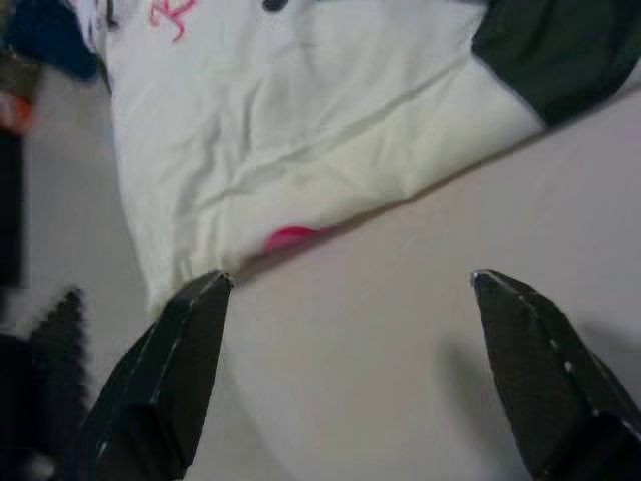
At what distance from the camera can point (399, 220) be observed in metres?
0.21

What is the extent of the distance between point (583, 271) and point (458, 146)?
7.5 cm

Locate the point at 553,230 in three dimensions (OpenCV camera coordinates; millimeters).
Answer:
(96, -5, 173)

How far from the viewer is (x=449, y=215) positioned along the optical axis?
19.7 cm

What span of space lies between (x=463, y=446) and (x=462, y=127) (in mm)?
140

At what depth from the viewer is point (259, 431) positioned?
241mm

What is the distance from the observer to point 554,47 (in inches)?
6.88

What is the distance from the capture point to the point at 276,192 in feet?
0.75

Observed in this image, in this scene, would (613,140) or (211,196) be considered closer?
(613,140)

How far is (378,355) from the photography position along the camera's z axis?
202 millimetres

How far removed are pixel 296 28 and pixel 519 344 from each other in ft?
0.67

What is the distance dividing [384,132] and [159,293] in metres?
0.17

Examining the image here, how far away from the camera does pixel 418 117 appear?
7.78 inches

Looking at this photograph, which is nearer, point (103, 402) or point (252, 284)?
point (103, 402)

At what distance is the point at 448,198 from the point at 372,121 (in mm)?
54

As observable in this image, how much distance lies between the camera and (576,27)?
0.17 metres

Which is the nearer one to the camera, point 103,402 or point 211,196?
point 103,402

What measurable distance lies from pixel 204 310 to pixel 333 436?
0.482 ft

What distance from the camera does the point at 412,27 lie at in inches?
7.84

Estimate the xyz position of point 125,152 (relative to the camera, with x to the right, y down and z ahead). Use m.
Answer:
(-0.152, -0.070, 0.316)

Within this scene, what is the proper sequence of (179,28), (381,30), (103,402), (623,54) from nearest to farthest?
(103,402) → (623,54) → (381,30) → (179,28)

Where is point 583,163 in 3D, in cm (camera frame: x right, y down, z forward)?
(10.8, -3.3, 17.2)

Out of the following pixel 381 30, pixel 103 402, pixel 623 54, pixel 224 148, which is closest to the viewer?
pixel 103 402
